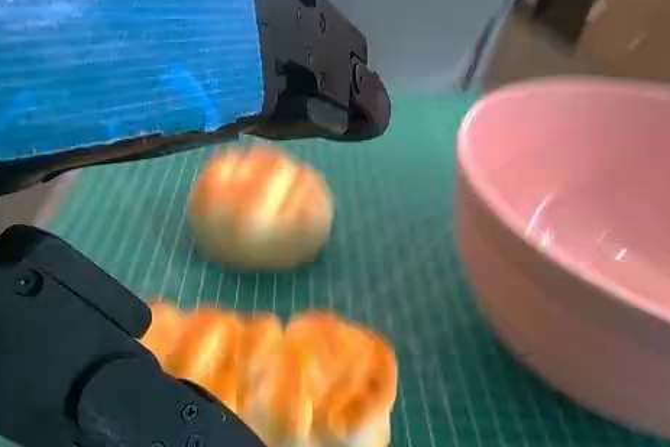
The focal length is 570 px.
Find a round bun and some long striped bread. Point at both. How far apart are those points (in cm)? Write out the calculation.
Round bun: pixel (261, 206), depth ≈ 28.8 cm
Long striped bread: pixel (290, 386), depth ≈ 19.8 cm
Difference across the image ≈ 6.6 cm
Depth difference = 28.8 − 19.8 = 9.0 cm
Distance = √(difference across the image² + depth difference²) = √(6.6² + 9.0²) = 11.2 cm
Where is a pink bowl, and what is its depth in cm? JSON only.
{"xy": [611, 248], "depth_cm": 30.8}
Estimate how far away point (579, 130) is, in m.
0.303
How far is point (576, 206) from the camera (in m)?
0.314
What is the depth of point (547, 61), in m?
2.393
